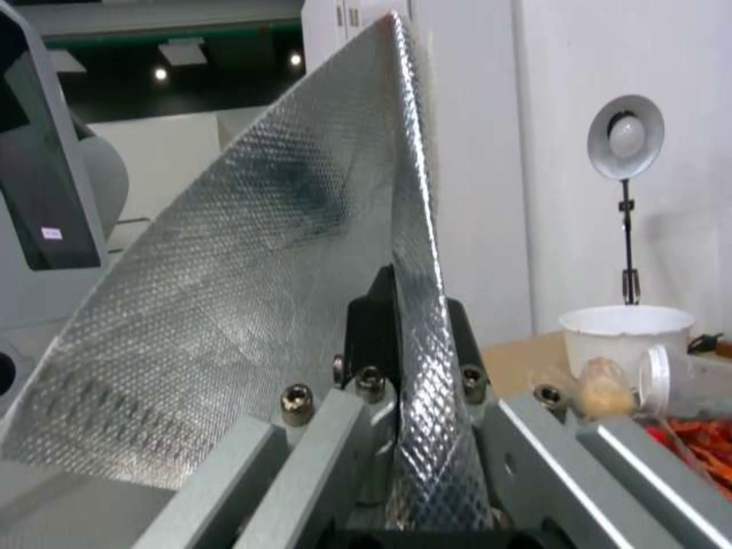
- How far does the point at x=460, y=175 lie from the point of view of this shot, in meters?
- 1.37 meters
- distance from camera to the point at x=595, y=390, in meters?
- 0.58 meters
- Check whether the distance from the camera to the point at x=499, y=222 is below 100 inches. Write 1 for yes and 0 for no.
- 1
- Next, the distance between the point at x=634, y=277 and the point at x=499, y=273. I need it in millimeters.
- 572 millimeters
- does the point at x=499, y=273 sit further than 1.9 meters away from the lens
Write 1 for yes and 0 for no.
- 0
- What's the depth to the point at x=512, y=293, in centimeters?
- 143 centimeters
